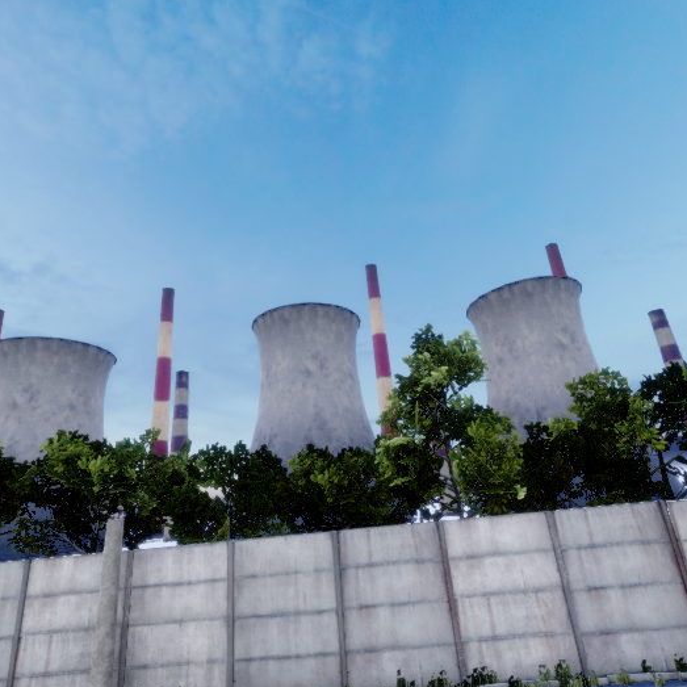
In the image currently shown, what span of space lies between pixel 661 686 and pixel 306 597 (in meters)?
8.28

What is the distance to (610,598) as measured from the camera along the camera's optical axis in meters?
10.1

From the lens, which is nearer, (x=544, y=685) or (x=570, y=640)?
(x=544, y=685)

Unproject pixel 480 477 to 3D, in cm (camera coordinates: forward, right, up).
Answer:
(1270, 423, -420)

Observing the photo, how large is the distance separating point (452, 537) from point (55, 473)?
600 inches

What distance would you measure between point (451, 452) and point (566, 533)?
3.77 meters

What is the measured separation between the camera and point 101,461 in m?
17.1

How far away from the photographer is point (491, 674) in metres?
9.63

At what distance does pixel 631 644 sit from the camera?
383 inches

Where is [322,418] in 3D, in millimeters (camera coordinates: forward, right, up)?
(79081, -3798, -14623)

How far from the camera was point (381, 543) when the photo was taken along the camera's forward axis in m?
11.3

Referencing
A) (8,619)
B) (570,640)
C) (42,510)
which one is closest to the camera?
(570,640)

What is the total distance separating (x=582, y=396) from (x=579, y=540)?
820 cm

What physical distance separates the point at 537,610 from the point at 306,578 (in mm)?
5947

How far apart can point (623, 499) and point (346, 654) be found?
11.5 m

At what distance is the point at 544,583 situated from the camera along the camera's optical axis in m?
10.4

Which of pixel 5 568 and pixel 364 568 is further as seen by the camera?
pixel 5 568

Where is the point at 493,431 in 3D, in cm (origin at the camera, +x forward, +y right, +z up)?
(1385, 505, -303)

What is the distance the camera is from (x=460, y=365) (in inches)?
601

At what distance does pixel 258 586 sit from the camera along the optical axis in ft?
36.4

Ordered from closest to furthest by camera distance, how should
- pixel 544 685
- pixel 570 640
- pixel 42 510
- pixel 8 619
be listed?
pixel 544 685 → pixel 570 640 → pixel 8 619 → pixel 42 510

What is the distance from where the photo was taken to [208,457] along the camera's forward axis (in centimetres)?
1616

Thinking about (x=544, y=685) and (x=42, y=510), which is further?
(x=42, y=510)
